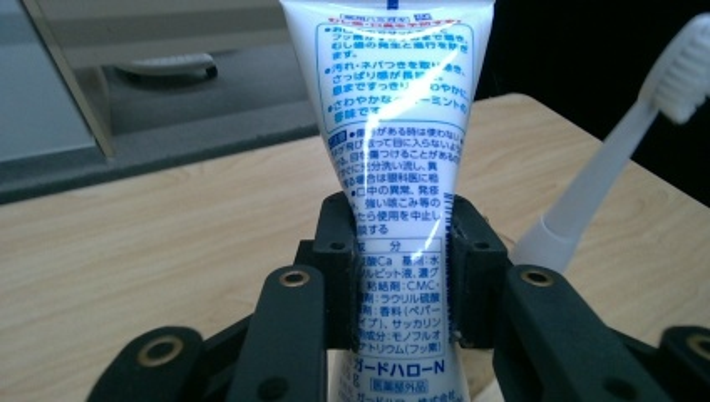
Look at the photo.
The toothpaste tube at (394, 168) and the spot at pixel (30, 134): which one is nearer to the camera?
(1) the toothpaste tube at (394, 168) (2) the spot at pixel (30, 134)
1
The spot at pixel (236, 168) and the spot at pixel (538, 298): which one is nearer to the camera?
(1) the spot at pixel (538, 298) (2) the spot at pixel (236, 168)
1
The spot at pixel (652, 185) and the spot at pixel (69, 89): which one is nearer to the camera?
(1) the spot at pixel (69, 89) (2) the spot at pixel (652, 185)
2
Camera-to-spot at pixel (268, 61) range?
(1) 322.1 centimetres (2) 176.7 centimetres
2
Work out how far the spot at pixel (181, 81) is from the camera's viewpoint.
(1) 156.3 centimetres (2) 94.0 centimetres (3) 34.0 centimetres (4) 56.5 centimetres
1
